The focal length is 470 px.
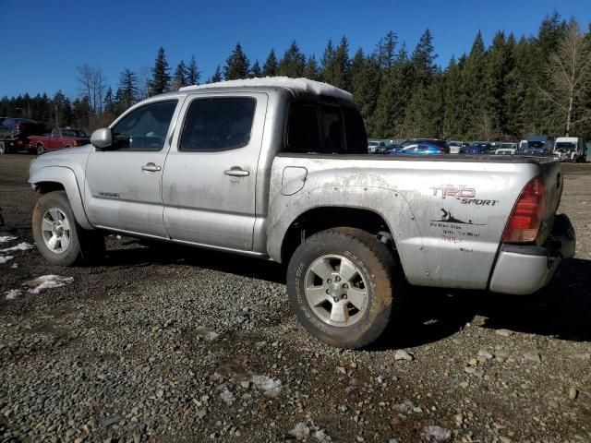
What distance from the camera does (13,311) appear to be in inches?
158

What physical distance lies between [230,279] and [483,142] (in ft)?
193

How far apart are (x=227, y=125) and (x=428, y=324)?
2441mm

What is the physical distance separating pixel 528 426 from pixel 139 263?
441 centimetres

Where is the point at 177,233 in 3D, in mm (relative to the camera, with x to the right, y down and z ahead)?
(-1095, 116, 4387)

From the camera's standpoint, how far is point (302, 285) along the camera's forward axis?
356cm

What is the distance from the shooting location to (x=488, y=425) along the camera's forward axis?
256 cm

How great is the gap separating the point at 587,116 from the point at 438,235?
65639 mm

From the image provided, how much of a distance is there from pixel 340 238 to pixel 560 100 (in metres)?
66.2

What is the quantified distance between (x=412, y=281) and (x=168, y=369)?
1.73 m

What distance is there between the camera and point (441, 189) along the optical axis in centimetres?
300

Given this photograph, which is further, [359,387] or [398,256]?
[398,256]

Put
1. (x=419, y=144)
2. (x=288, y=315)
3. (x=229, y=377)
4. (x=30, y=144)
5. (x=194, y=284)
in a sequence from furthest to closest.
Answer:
1. (x=419, y=144)
2. (x=30, y=144)
3. (x=194, y=284)
4. (x=288, y=315)
5. (x=229, y=377)

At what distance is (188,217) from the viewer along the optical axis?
4246 millimetres

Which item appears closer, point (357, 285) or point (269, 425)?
point (269, 425)

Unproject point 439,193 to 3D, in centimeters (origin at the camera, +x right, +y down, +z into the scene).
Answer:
(92, -18, 301)

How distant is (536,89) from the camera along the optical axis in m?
67.8

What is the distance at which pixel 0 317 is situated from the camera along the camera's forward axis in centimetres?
387

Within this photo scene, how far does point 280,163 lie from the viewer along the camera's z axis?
371cm

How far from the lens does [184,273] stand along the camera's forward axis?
522 centimetres

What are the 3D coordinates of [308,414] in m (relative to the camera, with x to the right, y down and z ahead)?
(0.07, 1.08, 2.63)

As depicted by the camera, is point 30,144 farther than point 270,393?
Yes

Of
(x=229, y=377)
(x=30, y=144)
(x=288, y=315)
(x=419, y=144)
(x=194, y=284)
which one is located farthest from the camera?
(x=419, y=144)
